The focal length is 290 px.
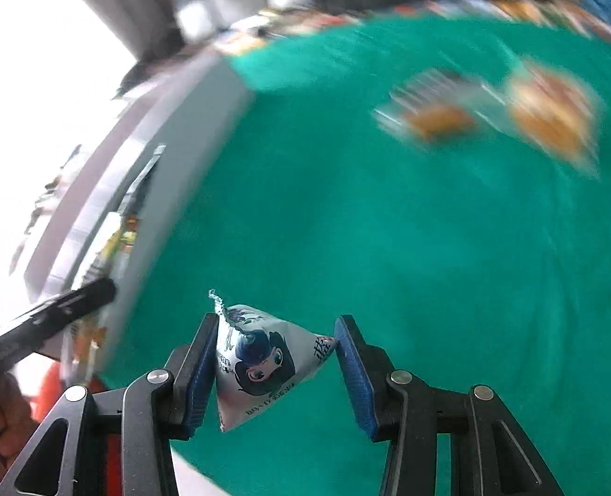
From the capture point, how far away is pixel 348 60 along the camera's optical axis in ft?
1.33

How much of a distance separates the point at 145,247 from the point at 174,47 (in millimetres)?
1662

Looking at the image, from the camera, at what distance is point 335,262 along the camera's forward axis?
0.25 meters

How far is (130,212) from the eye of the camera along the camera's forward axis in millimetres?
196

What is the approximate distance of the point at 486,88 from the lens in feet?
0.87

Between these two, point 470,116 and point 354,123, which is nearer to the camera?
point 470,116

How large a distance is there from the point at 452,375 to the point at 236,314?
157 mm

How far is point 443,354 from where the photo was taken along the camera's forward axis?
0.584ft

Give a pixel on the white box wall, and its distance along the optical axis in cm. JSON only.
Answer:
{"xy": [168, 163], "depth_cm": 33.2}

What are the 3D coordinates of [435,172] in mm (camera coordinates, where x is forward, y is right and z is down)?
(248, 124, -70)

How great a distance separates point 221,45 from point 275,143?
43.15 inches

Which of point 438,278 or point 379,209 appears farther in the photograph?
point 379,209

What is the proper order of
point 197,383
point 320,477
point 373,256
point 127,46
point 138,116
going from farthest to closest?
point 127,46, point 138,116, point 373,256, point 320,477, point 197,383

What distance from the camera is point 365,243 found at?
245mm

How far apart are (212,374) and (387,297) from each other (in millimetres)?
157

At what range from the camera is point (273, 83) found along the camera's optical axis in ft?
1.52

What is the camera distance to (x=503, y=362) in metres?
0.15

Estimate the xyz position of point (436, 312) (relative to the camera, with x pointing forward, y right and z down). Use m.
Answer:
(0.194, 0.098, 0.047)
